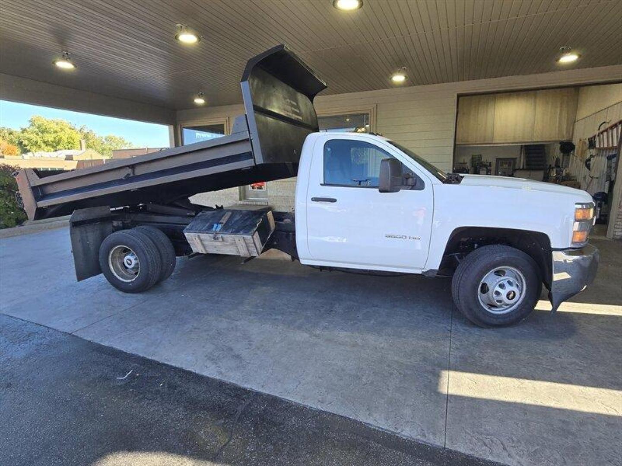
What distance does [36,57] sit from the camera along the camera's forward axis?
667 cm

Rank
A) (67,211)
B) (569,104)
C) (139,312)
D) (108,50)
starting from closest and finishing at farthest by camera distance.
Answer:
(139,312), (67,211), (108,50), (569,104)

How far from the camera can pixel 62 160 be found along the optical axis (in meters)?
26.2

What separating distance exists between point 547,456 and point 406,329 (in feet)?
5.45

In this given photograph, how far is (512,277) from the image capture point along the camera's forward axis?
3.46 m

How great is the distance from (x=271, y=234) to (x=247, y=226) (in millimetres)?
357

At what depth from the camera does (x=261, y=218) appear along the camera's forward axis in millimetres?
4363

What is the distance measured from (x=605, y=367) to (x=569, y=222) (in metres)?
1.31

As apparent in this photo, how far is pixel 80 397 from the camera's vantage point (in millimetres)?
2615

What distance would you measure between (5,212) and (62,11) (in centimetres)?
722

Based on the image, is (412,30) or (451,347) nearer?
(451,347)

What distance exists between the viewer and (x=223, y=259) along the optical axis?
6.52 m

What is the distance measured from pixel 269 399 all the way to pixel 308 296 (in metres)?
2.06

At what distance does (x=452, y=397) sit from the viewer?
2.49 meters

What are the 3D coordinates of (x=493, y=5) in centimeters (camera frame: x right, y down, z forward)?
(249, -311, 452)

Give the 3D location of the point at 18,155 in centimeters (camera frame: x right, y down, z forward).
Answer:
(-3304, -880, 3731)

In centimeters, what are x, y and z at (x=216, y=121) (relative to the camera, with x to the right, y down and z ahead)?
(-330, -387, 1149)

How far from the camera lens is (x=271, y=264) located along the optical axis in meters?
6.15

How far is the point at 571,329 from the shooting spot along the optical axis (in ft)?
11.4

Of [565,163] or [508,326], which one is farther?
[565,163]

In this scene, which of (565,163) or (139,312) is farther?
(565,163)

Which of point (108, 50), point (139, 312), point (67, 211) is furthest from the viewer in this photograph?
point (108, 50)

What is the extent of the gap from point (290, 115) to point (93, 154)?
46.2 m
